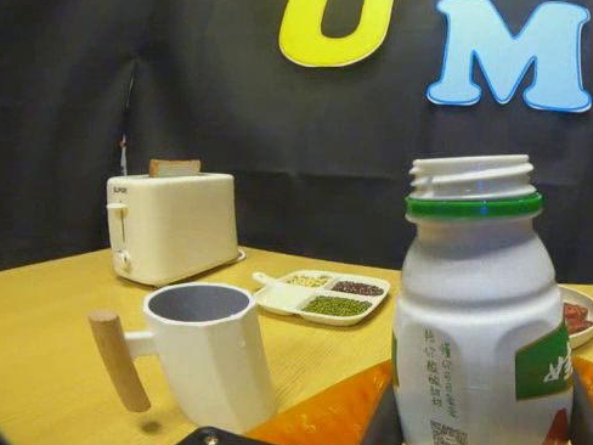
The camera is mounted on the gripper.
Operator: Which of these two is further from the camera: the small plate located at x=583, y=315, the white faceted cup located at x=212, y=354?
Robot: small plate
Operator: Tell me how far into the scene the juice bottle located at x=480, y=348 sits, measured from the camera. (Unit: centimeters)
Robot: 8.5
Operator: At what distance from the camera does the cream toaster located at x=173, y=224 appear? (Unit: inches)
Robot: 22.3
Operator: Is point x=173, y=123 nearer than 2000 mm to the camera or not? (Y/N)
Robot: Y.
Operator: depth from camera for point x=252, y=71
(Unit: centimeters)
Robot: 91.7
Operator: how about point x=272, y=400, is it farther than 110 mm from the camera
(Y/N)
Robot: Y.
